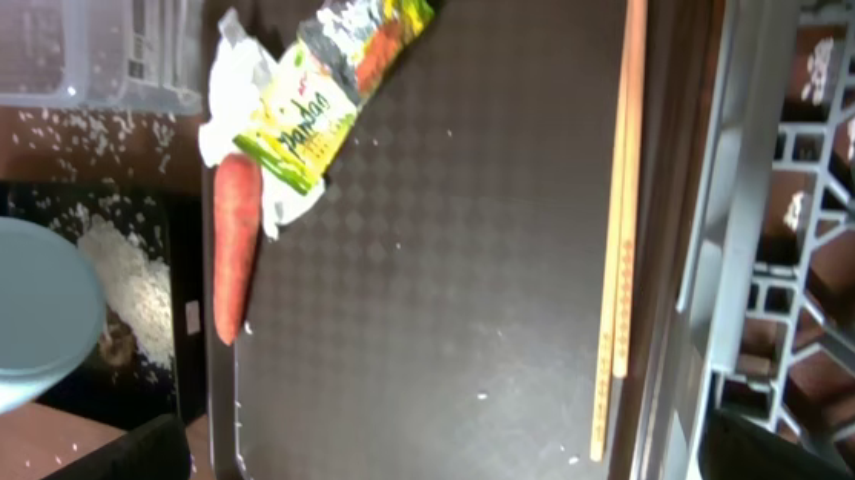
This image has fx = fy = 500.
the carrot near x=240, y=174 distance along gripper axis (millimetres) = 239
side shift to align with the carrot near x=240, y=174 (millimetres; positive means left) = 133
